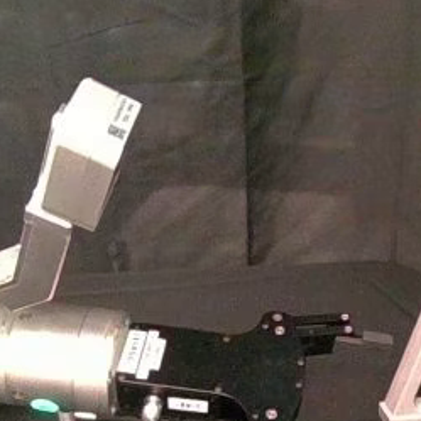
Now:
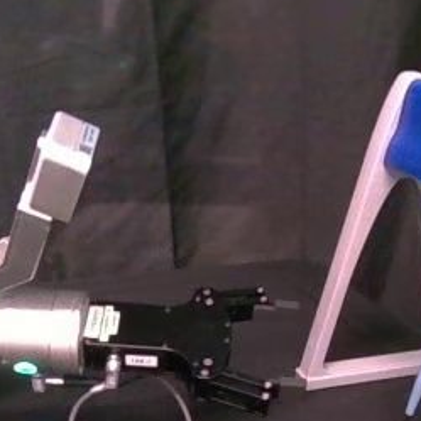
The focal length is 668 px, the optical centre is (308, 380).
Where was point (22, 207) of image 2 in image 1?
[33, 208]
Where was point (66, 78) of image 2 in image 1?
[138, 45]
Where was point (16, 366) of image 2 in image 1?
[33, 402]
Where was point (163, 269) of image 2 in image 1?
[235, 266]
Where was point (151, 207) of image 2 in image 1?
[226, 194]
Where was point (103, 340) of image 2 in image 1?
[142, 377]
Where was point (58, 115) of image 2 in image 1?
[83, 84]
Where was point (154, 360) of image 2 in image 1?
[204, 406]
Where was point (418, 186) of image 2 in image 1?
out of view
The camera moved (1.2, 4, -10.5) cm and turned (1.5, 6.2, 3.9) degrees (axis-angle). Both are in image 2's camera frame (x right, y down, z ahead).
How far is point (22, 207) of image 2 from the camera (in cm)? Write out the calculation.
Same point in image 1: (33, 208)
Lens distortion: small
With the camera's turn undone = (33, 208) rotated by (-1.5, -6.2, -3.9) degrees = (-65, 240)
Shift in x = -65 − 22 = -87 px
Pixels from centre = -65 − 308 = -373 px
Depth = (focal length × move right − pixels from centre × move ahead) ÷ shift = (668 × 1.2 − (-373) × (-10.5)) ÷ (-87) = (801.6 − 3916.5) ÷ (-87) = -3114.9 ÷ (-87) = 35.8 cm
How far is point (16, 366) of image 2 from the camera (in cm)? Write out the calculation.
Same point in image 1: (33, 402)
Lens distortion: small
With the camera's turn undone = (33, 402) rotated by (-1.5, -6.2, -3.9) degrees = (-53, 443)
Shift in y = 443 − 366 = 77 px
Pixels from centre = 443 − 380 = 63 px
Depth = (focal length × move down − pixels from centre × move ahead) ÷ shift = (668 × 4 − 63 × (-10.5)) ÷ 77 = (2672 − (-661.5)) ÷ 77 = 3333.5 ÷ 77 = 43.3 cm
